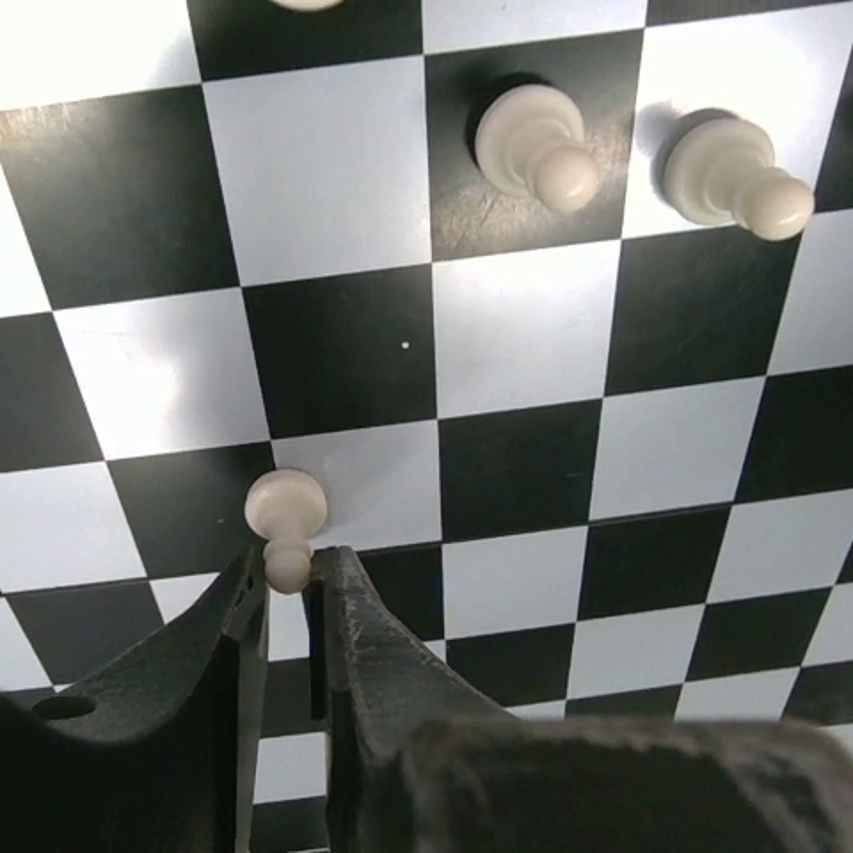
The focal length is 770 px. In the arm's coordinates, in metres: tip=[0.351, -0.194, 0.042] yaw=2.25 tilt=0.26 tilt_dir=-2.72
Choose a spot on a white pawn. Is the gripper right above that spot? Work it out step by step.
White pawn: at (725, 182)
Where the gripper would land: (300, 525)
Error right in the image ≈ 0.063 m
Error up in the image ≈ 0.073 m
Image right, in the arm's axes = (cos(yaw), sin(yaw)) = (cos(2.25), sin(2.25)) = (-0.628, 0.778)
Image up, in the arm's axes = (-sin(yaw), cos(yaw)) = (-0.778, -0.628)
Move = error right * image right + error up * image up = 0.063 * (-0.628, 0.778) + 0.073 * (-0.778, -0.628) = (-0.096, 0.003) m
Goal = tip + move = (0.351, -0.194) + (-0.096, 0.003) = (0.255, -0.191) m
Distance to move = sqrt((-0.096)^2 + 0.003^2) = 0.096 m
Lined up (within 0.02 m)? 0.096 >= 0.02, so no
